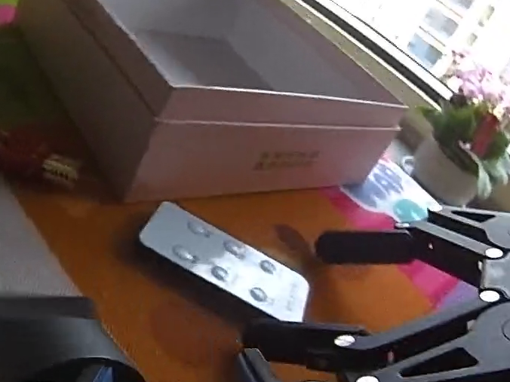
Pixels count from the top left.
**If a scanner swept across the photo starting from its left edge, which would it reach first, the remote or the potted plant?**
the remote

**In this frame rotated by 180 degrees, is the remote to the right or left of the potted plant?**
right

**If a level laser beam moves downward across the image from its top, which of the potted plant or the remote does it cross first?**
the potted plant

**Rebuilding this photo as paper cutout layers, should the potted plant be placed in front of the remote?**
no

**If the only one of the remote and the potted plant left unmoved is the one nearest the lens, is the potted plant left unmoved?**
no

